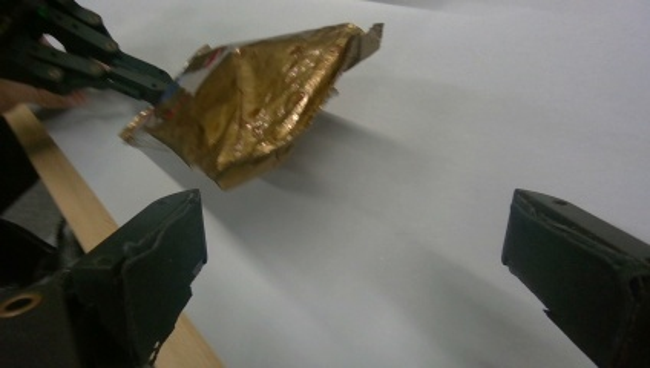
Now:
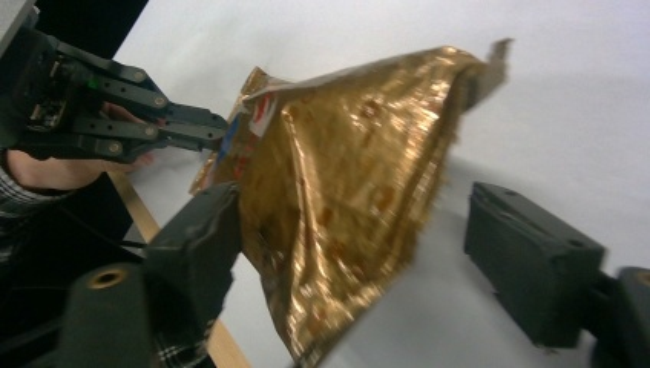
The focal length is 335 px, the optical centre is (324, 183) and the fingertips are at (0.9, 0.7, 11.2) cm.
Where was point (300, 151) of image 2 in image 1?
[243, 74]
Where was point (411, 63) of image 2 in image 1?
[328, 29]
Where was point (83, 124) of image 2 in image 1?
[24, 45]
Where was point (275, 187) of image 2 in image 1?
[219, 96]
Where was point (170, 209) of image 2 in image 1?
[94, 155]
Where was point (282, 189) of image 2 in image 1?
[225, 96]
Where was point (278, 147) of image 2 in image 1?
[226, 73]
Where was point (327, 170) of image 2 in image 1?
[260, 86]
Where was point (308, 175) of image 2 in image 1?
[247, 88]
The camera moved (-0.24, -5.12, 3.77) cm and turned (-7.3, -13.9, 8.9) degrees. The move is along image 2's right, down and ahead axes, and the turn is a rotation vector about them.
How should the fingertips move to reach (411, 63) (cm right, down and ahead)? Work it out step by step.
Match in image 1: (328, 29)
Lens distortion: small
Corrected for the turn = (328, 29) rotated by (7.3, 13.9, -8.9) degrees = (384, -36)
Shift in y = -36 − 63 = -99 px
Pixels from centre = -36 − 183 = -219 px
Depth = (focal length × move down − pixels from centre × move ahead) ÷ shift = (335 × (-5.12) − (-219) × 3.77) ÷ (-99) = (-1715.2 − (-825.63)) ÷ (-99) = -889.57 ÷ (-99) = 9.0 cm
Right of the camera = (x − centre x) × depth ÷ focal length = (411 − 324) × 9.0 ÷ 335 = 2.3 cm
Down from the camera = (y − centre y) × depth ÷ focal length = (63 − 183) × 9.0 ÷ 335 = -3.2 cm
Offset = (right, down, depth) − fingertips = (2.3, -3.2, 9.0) − (0.9, 0.7, 11.2) = (1.4, -3.9, -2.2) cm
Is that point where the fingertips would close? no
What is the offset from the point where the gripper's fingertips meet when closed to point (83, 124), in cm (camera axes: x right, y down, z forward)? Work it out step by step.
Match in image 1: (24, 45)
Lens distortion: small
Corrected for the turn = (24, 45) rotated by (7.3, 13.9, -8.9) degrees = (119, 58)
Shift in y = 58 − 124 = -66 px
Pixels from centre = 58 − 183 = -125 px
Depth = (focal length × move down − pixels from centre × move ahead) ÷ shift = (335 × (-5.12) − (-125) × 3.77) ÷ (-66) = (-1715.2 − (-471.25)) ÷ (-66) = -1243.95 ÷ (-66) = 18.8 cm
Right of the camera ≈ -13.7 cm
Down from the camera ≈ -3.4 cm
Offset = (right, down, depth) − fingertips = (-13.7, -3.4, 18.8) − (0.9, 0.7, 11.2) = (-14.6, -4.1, 7.6) cm
Is that point where the fingertips would close? no
